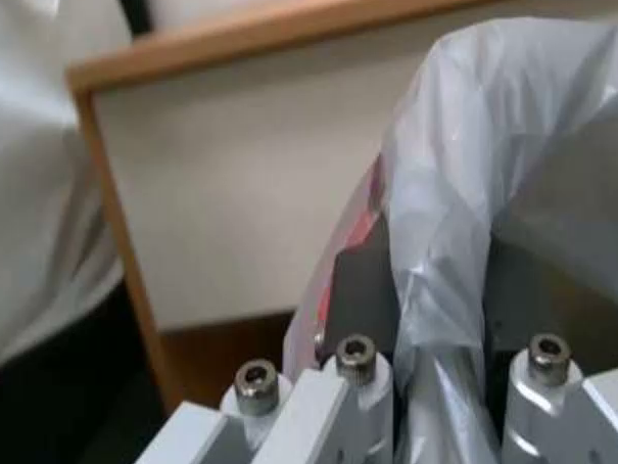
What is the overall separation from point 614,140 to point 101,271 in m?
0.44

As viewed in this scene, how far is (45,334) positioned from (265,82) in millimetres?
221

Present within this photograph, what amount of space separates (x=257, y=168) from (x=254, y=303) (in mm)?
83

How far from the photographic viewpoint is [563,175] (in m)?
0.12

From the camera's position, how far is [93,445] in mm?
475

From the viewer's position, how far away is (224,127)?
0.35 metres

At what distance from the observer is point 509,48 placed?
113mm

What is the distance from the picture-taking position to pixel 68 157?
446mm

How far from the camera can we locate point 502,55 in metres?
0.11

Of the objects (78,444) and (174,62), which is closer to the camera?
(174,62)

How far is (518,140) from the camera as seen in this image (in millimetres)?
113

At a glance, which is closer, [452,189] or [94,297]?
[452,189]

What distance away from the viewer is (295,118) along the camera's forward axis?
0.34 metres

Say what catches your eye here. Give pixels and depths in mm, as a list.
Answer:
- garbage bag (604, 170): 122 mm

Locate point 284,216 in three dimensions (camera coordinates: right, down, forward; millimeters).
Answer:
(-16, -9, 366)

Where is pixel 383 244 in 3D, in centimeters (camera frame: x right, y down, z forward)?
(1.9, 0.2, 12.4)

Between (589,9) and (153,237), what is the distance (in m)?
0.32

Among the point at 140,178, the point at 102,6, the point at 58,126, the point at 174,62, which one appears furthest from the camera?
the point at 102,6
